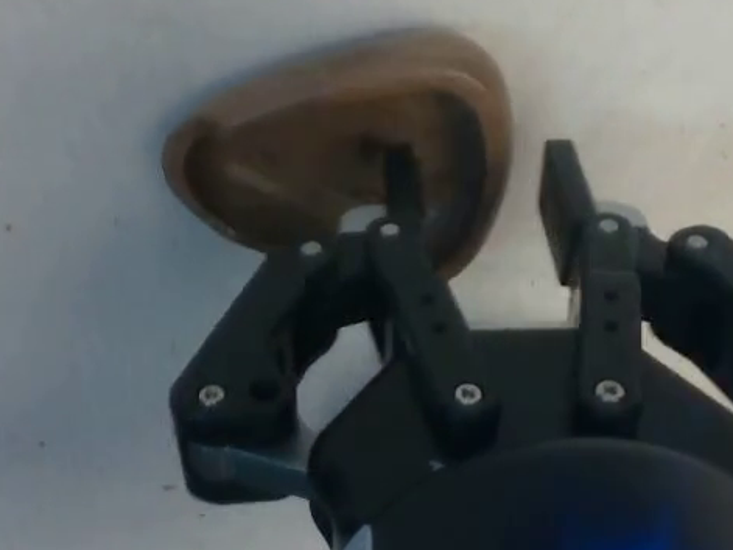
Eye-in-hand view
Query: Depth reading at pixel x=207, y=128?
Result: Roughly 25.3 centimeters from the viewpoint.
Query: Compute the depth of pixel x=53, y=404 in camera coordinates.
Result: 34.0 centimeters from the camera.
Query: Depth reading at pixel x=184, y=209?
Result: Somewhere near 29.2 centimeters.
